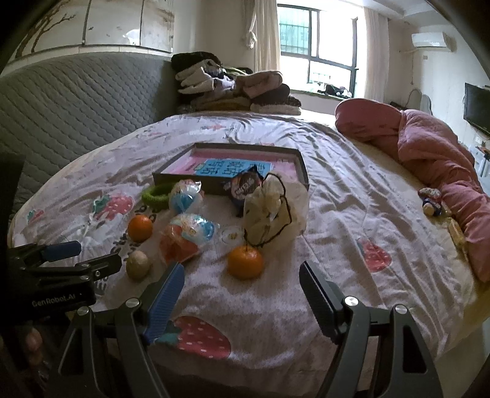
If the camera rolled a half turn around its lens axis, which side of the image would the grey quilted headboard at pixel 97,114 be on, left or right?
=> right
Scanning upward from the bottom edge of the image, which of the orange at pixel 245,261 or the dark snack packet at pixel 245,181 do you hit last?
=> the dark snack packet
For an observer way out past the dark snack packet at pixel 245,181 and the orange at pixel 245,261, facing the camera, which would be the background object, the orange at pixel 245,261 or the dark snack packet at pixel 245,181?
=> the orange
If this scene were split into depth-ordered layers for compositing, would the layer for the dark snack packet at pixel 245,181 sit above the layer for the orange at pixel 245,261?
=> no
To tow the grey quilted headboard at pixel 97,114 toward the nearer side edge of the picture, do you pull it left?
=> yes
